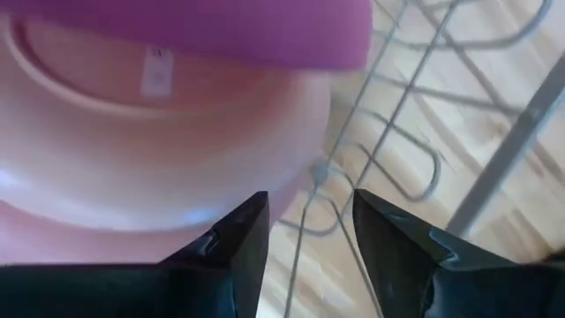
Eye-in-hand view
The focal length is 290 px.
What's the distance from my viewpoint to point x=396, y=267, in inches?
2.9
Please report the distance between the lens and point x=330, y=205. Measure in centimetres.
27.0
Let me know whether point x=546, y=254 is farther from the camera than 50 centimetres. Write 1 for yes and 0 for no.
0
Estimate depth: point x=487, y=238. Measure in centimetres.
25.8
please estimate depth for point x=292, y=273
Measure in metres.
0.298
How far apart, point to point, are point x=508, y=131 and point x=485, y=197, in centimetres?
5.9
